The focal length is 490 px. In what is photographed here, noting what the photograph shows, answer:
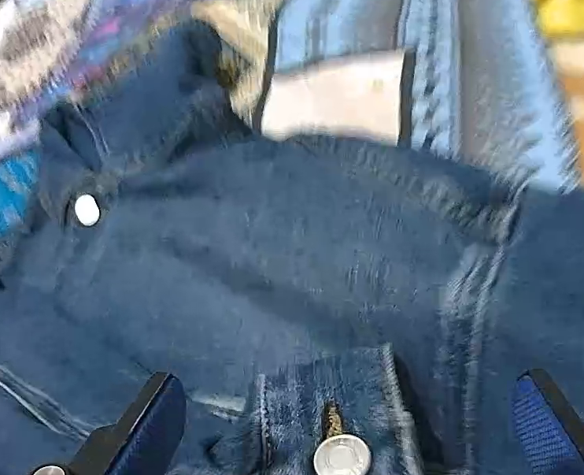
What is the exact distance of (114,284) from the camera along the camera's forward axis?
10.48 inches

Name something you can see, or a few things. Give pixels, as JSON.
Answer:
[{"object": "silver button", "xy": [340, 462]}]

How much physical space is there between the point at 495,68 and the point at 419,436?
0.627 ft

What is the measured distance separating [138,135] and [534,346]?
0.263 metres

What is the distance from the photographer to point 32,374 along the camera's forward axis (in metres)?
0.252

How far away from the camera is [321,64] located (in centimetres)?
28.9

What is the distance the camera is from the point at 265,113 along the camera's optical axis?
296 mm

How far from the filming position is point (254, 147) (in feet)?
0.851

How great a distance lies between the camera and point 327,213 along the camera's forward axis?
21.7cm

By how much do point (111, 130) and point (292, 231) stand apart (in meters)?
0.180

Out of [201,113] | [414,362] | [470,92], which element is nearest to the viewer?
[414,362]

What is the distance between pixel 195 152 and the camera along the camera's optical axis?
278 millimetres

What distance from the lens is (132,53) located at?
378 millimetres

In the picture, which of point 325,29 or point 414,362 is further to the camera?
point 325,29

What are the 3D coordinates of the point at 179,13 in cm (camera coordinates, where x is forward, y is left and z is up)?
(38.9, 10.4, 19.7)

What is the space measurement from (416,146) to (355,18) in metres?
0.135

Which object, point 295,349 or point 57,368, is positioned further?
point 57,368

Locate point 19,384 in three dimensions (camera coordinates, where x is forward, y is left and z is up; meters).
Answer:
(0.253, 0.169, -0.087)
